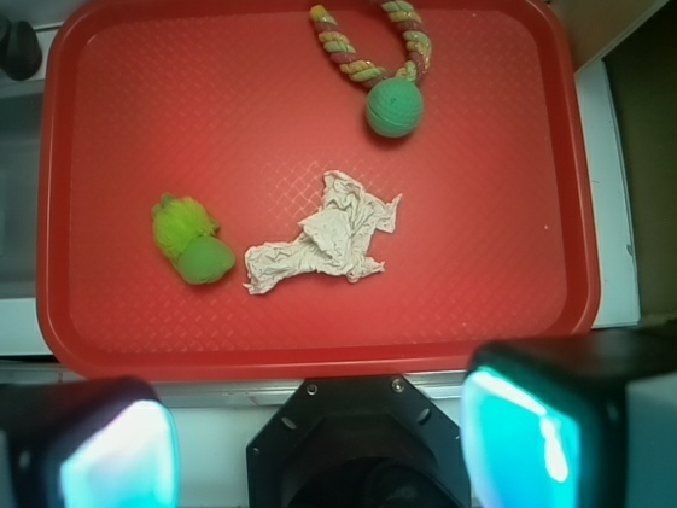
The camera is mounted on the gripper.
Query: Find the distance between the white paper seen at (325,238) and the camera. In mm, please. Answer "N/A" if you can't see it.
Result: 271
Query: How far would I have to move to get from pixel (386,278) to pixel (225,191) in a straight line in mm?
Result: 138
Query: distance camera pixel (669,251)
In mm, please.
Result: 285
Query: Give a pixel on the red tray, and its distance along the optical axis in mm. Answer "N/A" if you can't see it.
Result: (126,111), 301 millimetres
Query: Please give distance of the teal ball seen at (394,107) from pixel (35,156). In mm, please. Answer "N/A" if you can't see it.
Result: 283
